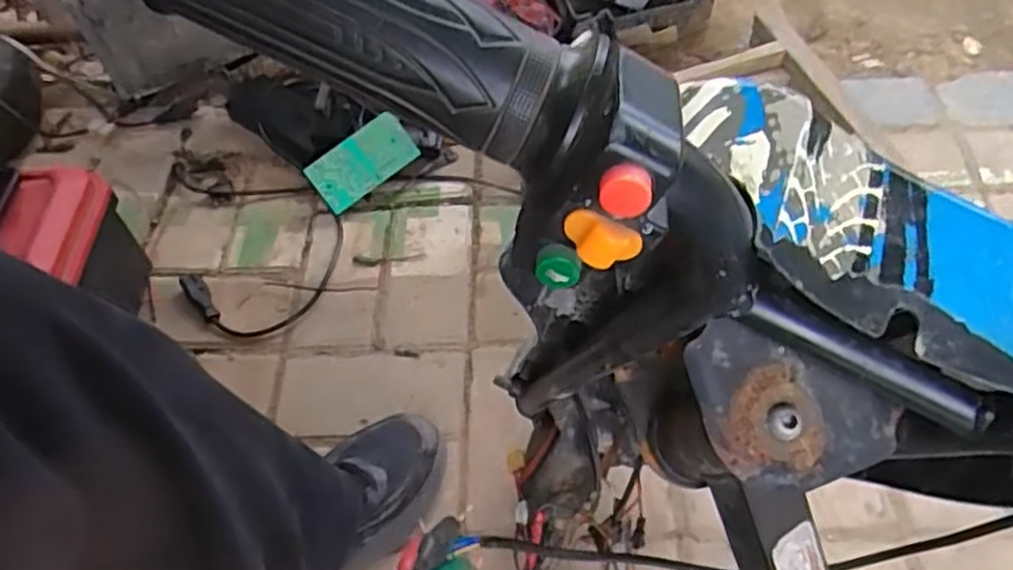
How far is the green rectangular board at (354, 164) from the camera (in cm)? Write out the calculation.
Edge pixels: (318, 194), (406, 130)
Real span ≈ 13.3 cm
Span in the image = √((406 - 318)² + (194 - 130)²) = 109 px
Focal length ≈ 750 px
Depth = focal length · real span / span in the image = 750 · 13.3 / 109 = 91.5 cm
